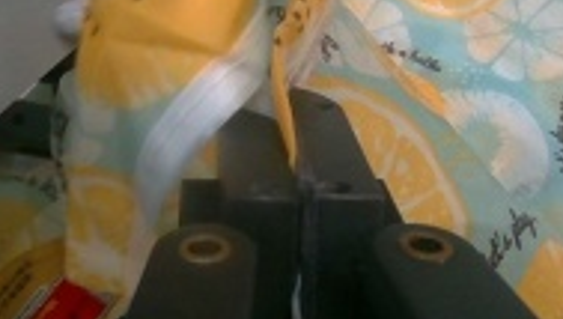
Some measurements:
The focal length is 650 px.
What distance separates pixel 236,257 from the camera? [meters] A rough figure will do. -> 0.07m.
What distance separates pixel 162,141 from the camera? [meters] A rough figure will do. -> 0.10m.
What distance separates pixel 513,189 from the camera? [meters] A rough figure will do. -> 0.23m.
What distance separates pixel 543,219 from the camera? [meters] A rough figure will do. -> 0.23m.
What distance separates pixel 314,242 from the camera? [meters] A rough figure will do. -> 0.08m.
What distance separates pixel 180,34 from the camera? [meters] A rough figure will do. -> 0.09m.
